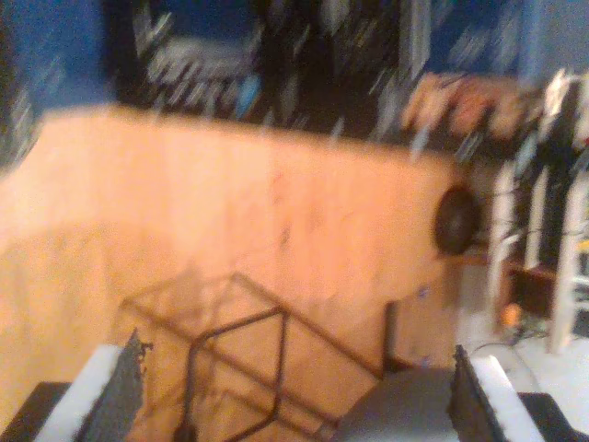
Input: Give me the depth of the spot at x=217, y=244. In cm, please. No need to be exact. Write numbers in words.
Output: Fifty-eight centimetres
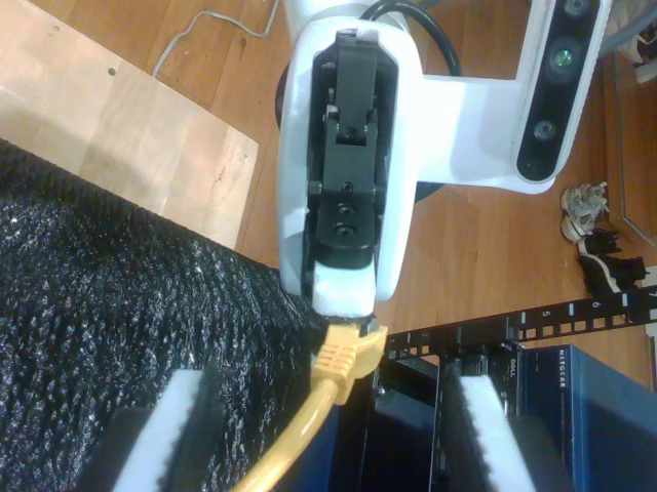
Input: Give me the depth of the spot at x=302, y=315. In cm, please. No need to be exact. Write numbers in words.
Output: Sixty-one centimetres
